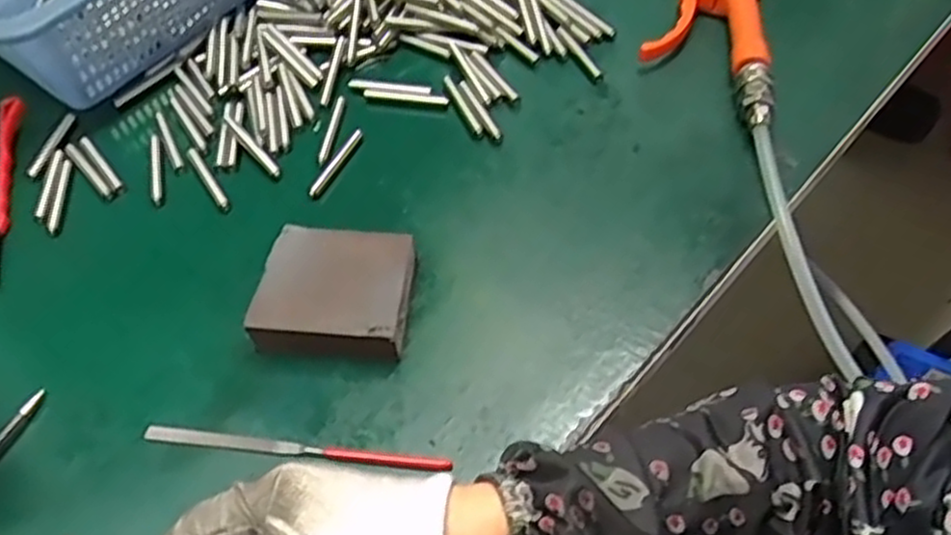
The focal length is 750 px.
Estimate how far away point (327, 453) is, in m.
0.38
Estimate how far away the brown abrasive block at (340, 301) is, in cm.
41.3
